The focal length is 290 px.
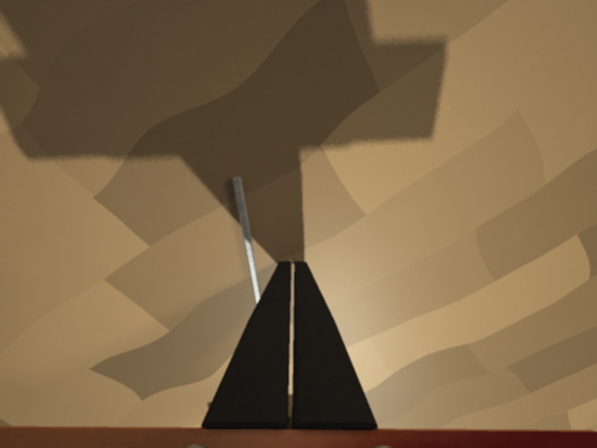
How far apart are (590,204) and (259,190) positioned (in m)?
0.13

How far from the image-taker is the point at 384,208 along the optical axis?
0.11 m

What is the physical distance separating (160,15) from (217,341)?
0.390 ft

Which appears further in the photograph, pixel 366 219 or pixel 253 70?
pixel 366 219

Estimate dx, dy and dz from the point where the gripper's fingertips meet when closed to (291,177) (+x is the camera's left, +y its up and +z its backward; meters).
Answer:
(0.000, 0.032, 0.013)

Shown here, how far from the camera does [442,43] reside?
0.281 ft

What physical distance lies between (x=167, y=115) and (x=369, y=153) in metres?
0.07

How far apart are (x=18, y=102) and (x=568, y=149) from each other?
0.578 feet

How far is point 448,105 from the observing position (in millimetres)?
93

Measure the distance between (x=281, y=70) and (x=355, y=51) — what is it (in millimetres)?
22

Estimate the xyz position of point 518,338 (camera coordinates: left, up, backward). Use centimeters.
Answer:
(-10.6, -5.5, -14.1)

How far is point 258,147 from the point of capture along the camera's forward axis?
95mm

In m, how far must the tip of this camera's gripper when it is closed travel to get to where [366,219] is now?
0.03

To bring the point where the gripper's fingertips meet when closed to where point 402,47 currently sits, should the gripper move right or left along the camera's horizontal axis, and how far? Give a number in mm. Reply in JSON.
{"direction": "right", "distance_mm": 32}

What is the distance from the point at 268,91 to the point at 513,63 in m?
0.07

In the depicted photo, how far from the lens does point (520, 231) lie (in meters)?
0.12

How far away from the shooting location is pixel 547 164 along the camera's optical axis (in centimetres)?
10.4

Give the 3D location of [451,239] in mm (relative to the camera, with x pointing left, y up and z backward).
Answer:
(-60, -6, -115)

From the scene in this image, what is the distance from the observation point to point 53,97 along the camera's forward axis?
85 mm

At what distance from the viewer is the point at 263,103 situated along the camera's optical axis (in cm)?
9.0

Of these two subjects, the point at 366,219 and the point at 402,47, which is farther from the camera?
the point at 366,219

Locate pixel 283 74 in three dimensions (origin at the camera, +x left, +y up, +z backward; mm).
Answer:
(5, 44, -87)

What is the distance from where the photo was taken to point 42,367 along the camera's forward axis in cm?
13.0
